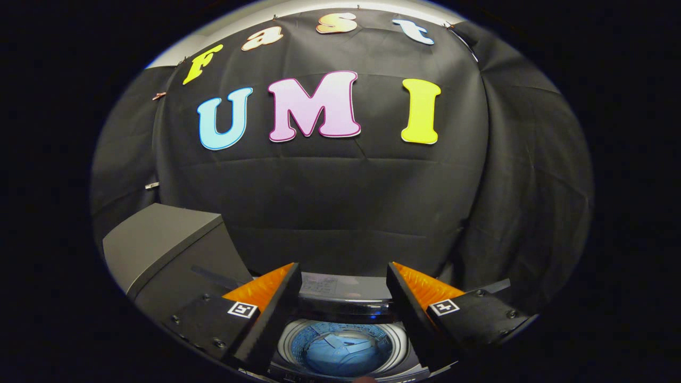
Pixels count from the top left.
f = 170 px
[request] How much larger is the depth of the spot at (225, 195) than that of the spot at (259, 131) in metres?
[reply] 0.109 m
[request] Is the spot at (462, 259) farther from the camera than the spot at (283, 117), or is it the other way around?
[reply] the spot at (462, 259)
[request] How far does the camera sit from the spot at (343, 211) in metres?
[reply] 0.696 m
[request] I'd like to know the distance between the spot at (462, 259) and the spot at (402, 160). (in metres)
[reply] 0.693 m
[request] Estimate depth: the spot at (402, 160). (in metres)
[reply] 0.612 m
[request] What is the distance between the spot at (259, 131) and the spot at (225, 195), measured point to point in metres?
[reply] 0.402 m
